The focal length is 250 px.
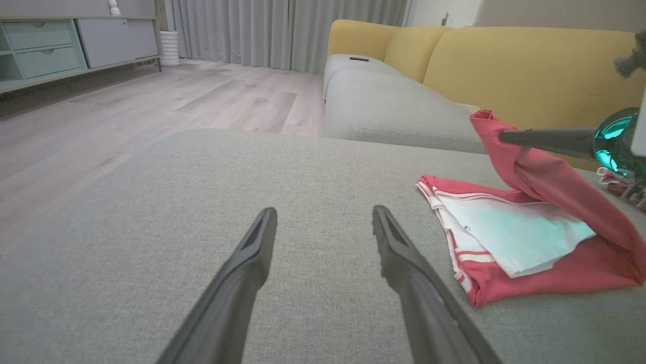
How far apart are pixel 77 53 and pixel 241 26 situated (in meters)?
2.222

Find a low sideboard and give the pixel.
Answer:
(50, 46)

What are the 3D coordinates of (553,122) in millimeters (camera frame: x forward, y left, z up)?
(665, -651, 196)

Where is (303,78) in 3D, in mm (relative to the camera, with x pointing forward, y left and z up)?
(3139, 250, 1461)

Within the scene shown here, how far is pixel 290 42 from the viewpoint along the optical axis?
3417 mm

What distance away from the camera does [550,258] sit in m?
0.229

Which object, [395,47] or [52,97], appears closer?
[52,97]

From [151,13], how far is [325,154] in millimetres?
3603

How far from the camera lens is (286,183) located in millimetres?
325

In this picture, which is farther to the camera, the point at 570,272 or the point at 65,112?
the point at 65,112

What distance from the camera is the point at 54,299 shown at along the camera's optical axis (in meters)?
0.182

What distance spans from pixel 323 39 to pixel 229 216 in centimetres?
380.5

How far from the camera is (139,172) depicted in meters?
0.337

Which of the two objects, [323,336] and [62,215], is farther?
[62,215]

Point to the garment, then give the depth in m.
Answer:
(544, 263), 0.226 m

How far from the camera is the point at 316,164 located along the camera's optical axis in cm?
37.6

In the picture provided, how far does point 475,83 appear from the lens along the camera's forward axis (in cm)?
104.6

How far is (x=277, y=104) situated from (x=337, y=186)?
183.9cm

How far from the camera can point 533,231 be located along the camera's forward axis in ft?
0.841

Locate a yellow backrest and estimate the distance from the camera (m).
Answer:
(530,65), 0.764 m
